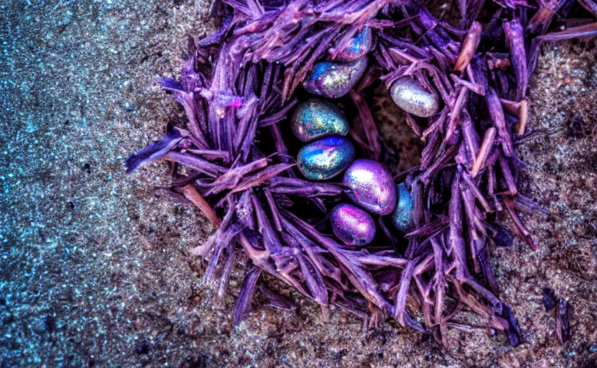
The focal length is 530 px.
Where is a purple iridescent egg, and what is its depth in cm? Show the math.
Location: (371, 186)
Opposite edges: (352, 162), (391, 211)
Span in the image = √((391 − 352)² + (211 − 162)²) = 63 px
True span ≈ 2.1 cm
Distance from the camera = focal length × true span / span in the image = 530 × 2.1 / 63 = 17.7 cm
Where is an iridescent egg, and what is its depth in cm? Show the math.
Location: (334, 77)
Opposite edges: (303, 86), (366, 67)
Span in the image = √((366 − 303)² + (86 − 67)²) = 66 px
True span ≈ 2.2 cm
Distance from the camera = focal length × true span / span in the image = 530 × 2.2 / 66 = 17.7 cm
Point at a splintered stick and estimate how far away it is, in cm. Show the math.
Location: (483, 151)
Opposite edges: (473, 177), (494, 127)
Span in the image = √((494 − 473)² + (177 − 127)²) = 54 px
True span ≈ 1.7 cm
Distance from the camera = focal length × true span / span in the image = 530 × 1.7 / 54 = 16.7 cm
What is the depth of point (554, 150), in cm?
17.0
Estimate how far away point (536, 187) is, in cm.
17.1
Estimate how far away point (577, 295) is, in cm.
16.8
